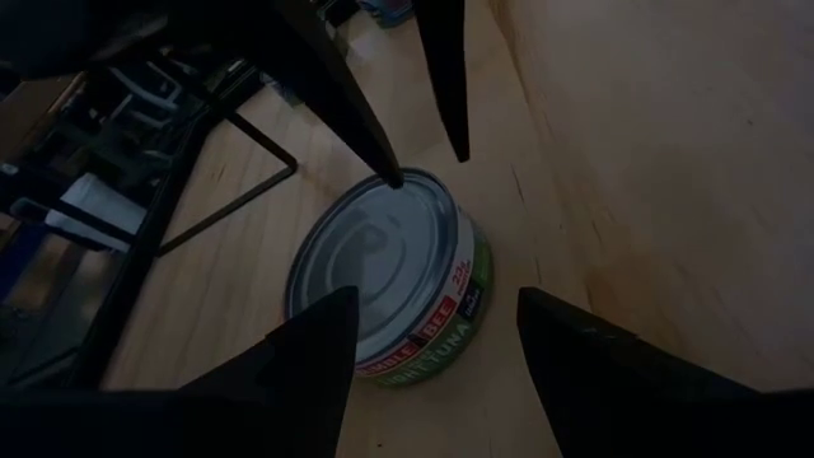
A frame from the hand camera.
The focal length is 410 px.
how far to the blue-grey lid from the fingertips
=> ~53 millimeters
